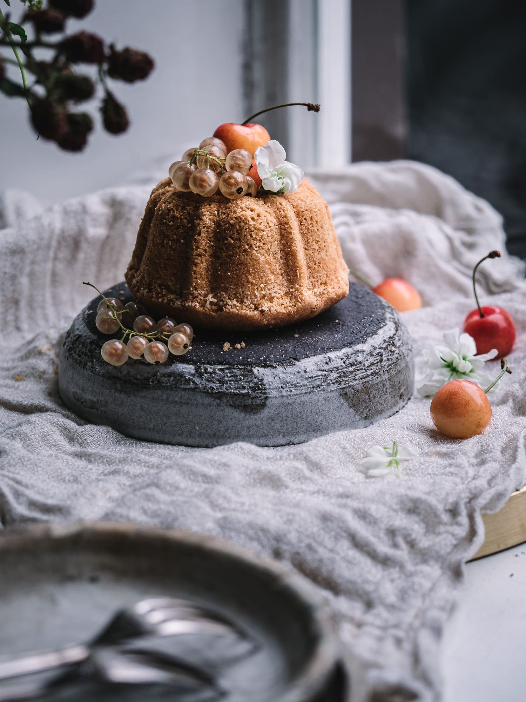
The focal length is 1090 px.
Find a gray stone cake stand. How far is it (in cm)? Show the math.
Location: (247, 378)
Opposite edges: (61, 392), (412, 364)
Size in pixels = √((412 - 61)² + (392 - 364)²) = 352 px
Real size ≈ 14.0 cm
Distance = focal length × real size / size in pixels = 1090 × 14.0 / 352 = 43.4 cm
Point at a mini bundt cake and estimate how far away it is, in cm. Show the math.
Location: (237, 258)
Opposite edges: (132, 256), (344, 262)
Size in pixels = √((344 - 132)² + (262 - 256)²) = 212 px
Real size ≈ 8.6 cm
Distance = focal length × real size / size in pixels = 1090 × 8.6 / 212 = 44.2 cm
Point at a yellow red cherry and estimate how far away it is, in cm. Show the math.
Location: (463, 407)
Opposite edges: (437, 429), (507, 368)
Size in pixels = √((507 - 437)² + (429 - 368)²) = 93 px
Real size ≈ 3.7 cm
Distance = focal length × real size / size in pixels = 1090 × 3.7 / 93 = 43.4 cm
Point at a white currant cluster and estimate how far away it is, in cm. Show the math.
Location: (139, 332)
Opposite edges: (95, 319), (189, 347)
Size in pixels = √((189 - 95)² + (347 - 319)²) = 98 px
Real size ≈ 3.9 cm
Distance = focal length × real size / size in pixels = 1090 × 3.9 / 98 = 43.4 cm
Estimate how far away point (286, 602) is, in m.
0.308
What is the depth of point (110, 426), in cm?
44.4
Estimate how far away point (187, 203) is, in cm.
43.8
